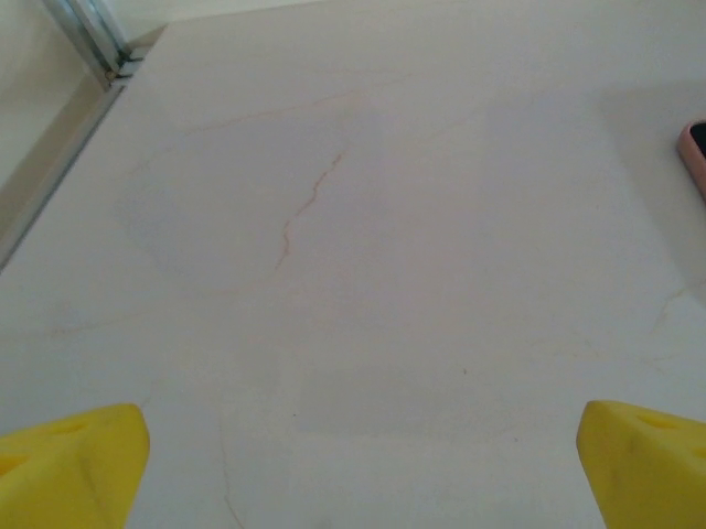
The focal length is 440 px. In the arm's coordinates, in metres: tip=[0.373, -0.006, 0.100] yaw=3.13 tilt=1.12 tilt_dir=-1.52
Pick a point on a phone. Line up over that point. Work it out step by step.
Phone: at (690, 146)
Going straight down, the gripper lands at: (391, 499)
Offset right in the image ~ 0.166 m
Offset up in the image ~ 0.155 m
Image right, in the arm's axes = (cos(yaw), sin(yaw)) = (cos(3.13), sin(3.13)) = (-1.000, 0.012)
Image up, in the arm's axes = (-sin(yaw), cos(yaw)) = (-0.012, -1.000)
Move = offset right * image right + offset up * image up = 0.166 * (-1.000, 0.012) + 0.155 * (-0.012, -1.000) = (-0.168, -0.153) m
Target = tip + move = (0.373, -0.006) + (-0.168, -0.153) = (0.205, -0.159) m
Length of the move = sqrt((-0.168)**2 + (-0.153)**2) = 0.227 m
Already lined up (within 0.02 m)? 0.227 >= 0.02, so no
